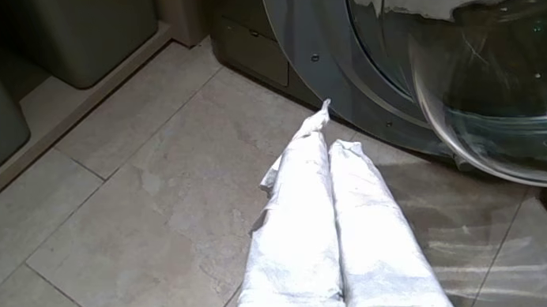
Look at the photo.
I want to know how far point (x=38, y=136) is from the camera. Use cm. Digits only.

104.7

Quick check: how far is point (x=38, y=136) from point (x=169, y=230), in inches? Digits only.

13.6

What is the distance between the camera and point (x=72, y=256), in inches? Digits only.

36.7

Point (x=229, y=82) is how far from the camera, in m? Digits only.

1.161

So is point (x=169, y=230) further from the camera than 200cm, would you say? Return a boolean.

False

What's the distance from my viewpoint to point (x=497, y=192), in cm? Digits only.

98.6

